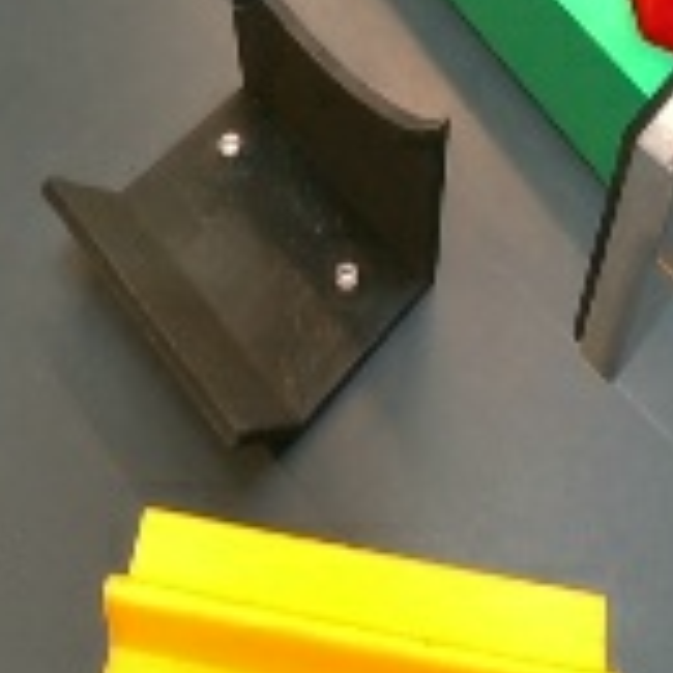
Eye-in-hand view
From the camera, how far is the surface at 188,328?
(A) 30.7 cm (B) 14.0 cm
(A) 30.7 cm
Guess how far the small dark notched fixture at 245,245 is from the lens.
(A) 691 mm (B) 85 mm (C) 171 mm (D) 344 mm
(D) 344 mm
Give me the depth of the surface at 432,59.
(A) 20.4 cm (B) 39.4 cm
(B) 39.4 cm
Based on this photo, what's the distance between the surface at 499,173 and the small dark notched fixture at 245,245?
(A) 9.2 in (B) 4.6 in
(B) 4.6 in
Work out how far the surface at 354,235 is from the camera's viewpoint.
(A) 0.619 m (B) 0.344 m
(B) 0.344 m
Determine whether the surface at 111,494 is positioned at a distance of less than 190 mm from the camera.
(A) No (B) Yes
(A) No
